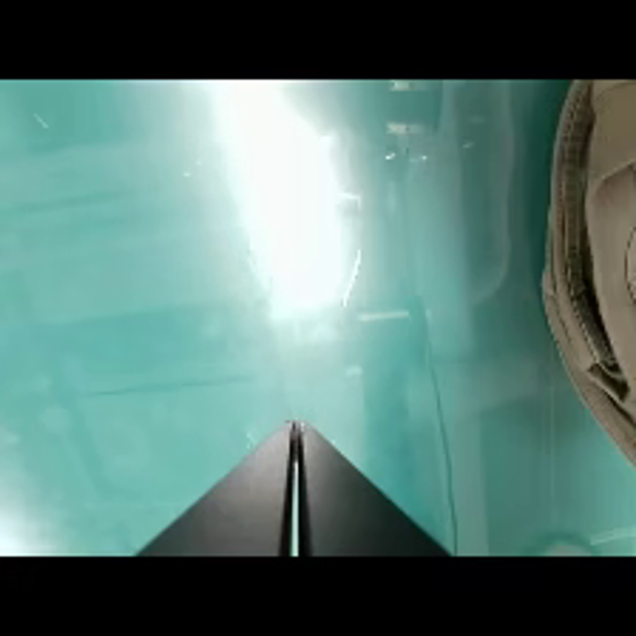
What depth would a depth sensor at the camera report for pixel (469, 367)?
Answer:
359 mm
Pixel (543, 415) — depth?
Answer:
370 mm
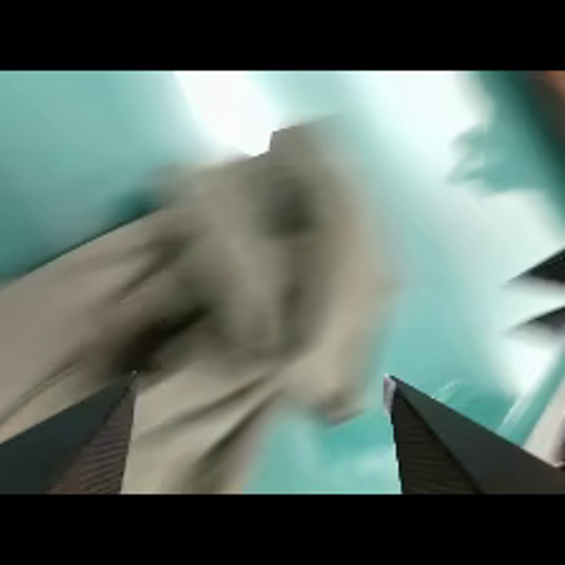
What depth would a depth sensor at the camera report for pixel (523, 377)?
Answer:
526 mm
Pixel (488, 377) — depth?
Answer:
498 mm
